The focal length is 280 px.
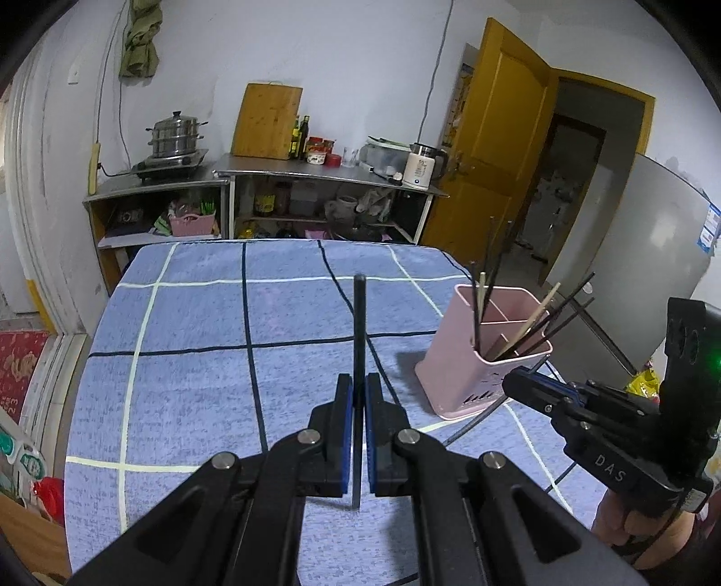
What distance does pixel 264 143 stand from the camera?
1247 millimetres

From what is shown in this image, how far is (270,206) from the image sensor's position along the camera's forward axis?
56.18 inches

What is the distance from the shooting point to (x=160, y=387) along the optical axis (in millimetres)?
258

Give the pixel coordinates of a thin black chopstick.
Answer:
(359, 325)

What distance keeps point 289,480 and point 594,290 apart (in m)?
1.32

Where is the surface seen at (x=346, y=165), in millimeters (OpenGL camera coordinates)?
(-60, 851, -1478)

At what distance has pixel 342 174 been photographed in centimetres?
124.7

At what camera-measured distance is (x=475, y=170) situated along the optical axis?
4.707 ft

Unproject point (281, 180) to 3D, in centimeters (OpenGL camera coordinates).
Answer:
(-41.2, 71.1, -137.9)

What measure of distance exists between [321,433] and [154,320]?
14.96 inches

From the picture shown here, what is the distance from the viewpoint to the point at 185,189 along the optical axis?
0.98 meters

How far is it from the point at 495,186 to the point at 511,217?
14.68 inches

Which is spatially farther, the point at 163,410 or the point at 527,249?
the point at 527,249

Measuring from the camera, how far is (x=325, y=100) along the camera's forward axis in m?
1.24

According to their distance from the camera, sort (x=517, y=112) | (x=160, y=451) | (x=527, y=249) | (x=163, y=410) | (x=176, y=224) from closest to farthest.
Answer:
(x=160, y=451), (x=163, y=410), (x=176, y=224), (x=517, y=112), (x=527, y=249)

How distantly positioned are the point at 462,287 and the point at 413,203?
1.45 m

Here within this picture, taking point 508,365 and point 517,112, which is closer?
point 508,365

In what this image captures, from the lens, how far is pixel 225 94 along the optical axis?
1032 millimetres
